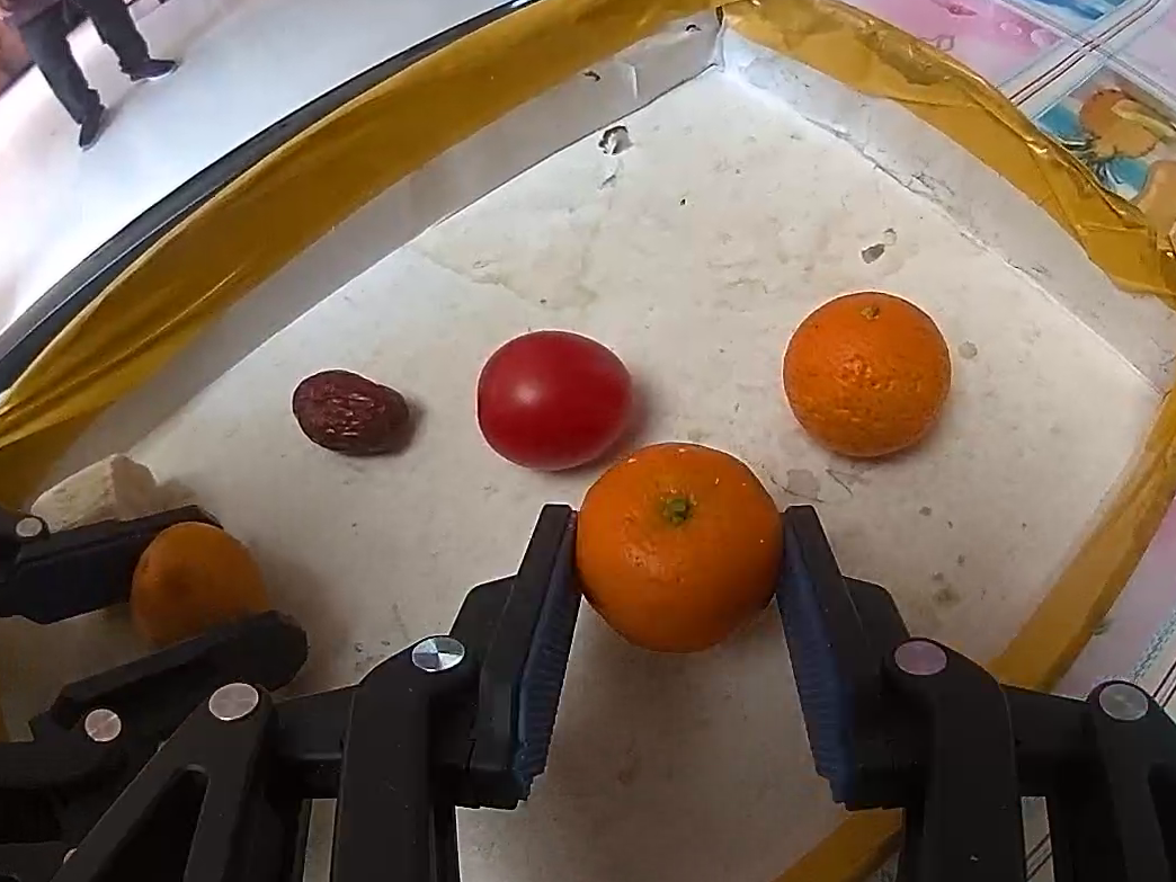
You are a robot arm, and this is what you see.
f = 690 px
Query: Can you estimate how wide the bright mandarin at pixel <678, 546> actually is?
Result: ~33 mm
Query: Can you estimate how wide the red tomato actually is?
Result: ~34 mm
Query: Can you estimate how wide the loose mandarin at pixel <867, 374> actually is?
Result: ~35 mm
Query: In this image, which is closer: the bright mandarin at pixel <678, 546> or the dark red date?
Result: the bright mandarin
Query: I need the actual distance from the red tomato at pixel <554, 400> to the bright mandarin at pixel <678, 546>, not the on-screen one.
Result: ~47 mm
